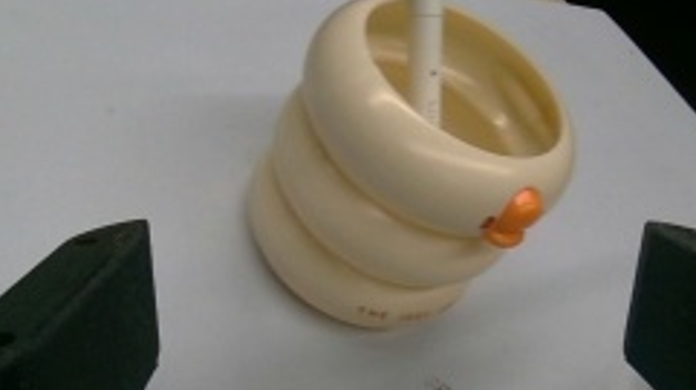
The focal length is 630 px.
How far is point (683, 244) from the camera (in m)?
0.09
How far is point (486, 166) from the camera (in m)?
0.19
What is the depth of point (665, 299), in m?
0.10
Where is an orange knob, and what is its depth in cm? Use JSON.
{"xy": [515, 215], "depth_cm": 19.6}
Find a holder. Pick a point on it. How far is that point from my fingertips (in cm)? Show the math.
Where the fingertips would meet: at (408, 262), depth: about 11.2 cm
Holder: at (411, 177), depth: about 18.9 cm
Forward = object depth - fingertip depth = 18.9 - 11.2 = 7.7 cm
Right of the fingertips: about 0.8 cm
Down from the fingertips: about -2.4 cm
Total distance = sqrt(forward^2 + right^2 + down^2) = sqrt(7.7^2 + 0.8^2 + (-2.4)^2) = 8.1 cm
